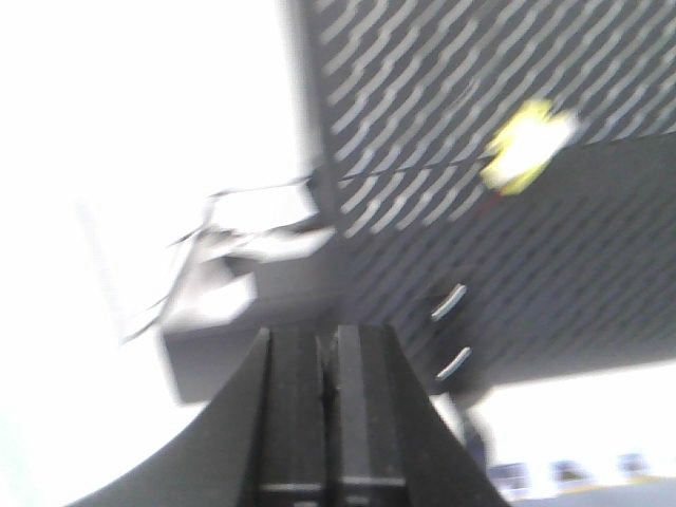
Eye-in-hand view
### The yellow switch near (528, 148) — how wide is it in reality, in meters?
0.035

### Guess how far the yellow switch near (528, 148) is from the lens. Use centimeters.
30.6

